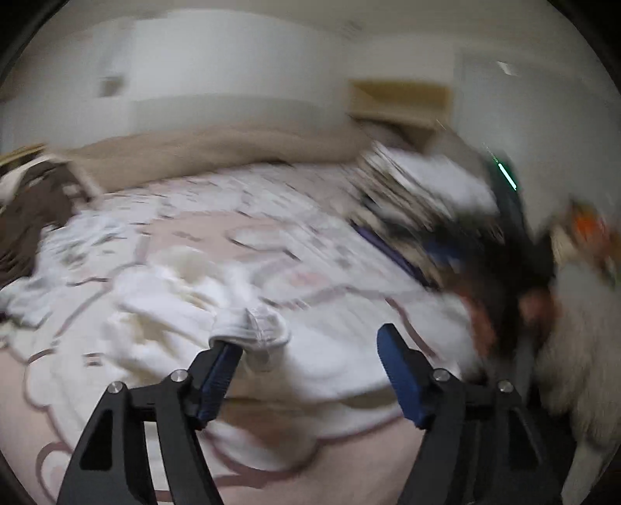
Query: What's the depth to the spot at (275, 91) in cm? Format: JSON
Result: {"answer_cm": 111.3}
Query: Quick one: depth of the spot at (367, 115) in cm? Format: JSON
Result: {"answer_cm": 135.7}
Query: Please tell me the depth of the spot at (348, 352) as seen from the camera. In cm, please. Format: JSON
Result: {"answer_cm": 25.2}
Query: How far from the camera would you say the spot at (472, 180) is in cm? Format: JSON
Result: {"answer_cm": 39.5}
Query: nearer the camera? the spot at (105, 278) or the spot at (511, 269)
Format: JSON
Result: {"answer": "spot at (511, 269)"}
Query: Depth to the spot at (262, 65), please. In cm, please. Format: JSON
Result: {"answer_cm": 97.2}
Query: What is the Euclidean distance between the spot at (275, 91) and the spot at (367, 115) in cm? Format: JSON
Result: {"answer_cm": 64.7}
